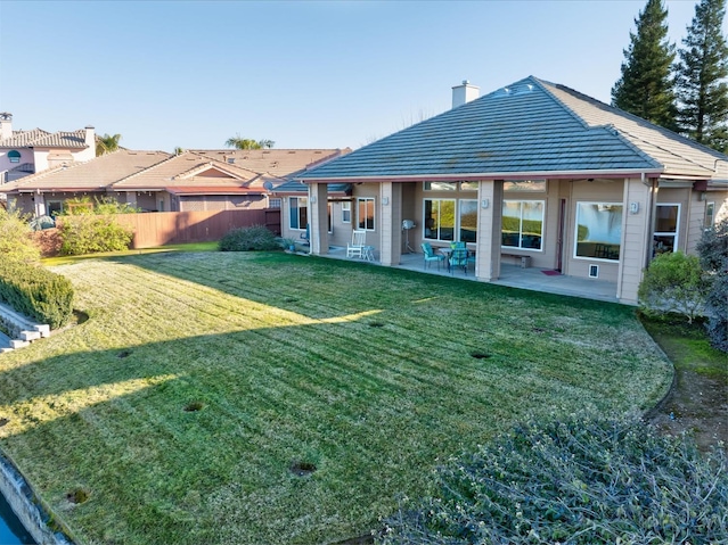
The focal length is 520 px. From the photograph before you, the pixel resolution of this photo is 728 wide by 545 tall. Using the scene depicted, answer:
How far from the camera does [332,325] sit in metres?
10.4

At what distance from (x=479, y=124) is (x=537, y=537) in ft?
50.1

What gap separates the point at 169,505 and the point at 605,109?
17787mm

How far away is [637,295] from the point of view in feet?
36.5

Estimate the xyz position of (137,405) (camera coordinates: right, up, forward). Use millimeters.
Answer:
(-3094, -1819, 7122)

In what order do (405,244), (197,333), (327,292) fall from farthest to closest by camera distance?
(405,244), (327,292), (197,333)

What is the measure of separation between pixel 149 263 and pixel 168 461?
49.2 feet

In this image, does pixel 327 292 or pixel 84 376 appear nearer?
pixel 84 376

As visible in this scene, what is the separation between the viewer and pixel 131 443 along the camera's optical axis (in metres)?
6.11

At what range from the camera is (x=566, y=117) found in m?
14.5

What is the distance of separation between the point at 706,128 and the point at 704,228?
89.1 ft

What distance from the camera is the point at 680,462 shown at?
13.0 feet

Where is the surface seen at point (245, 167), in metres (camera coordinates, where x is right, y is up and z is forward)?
(-8.14, 7.20, 35.87)

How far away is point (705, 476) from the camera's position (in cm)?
362

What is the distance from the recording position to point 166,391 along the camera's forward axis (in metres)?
7.48

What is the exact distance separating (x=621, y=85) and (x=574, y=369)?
31573mm

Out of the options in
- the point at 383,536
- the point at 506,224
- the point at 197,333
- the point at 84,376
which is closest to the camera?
the point at 383,536

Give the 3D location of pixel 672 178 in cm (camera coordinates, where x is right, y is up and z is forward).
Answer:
(669, 205, 1133)

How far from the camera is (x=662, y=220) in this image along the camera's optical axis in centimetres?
1284

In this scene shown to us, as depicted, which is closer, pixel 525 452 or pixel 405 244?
pixel 525 452

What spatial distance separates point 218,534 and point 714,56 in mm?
36216

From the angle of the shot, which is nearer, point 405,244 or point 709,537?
point 709,537

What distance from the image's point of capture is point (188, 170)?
31175mm
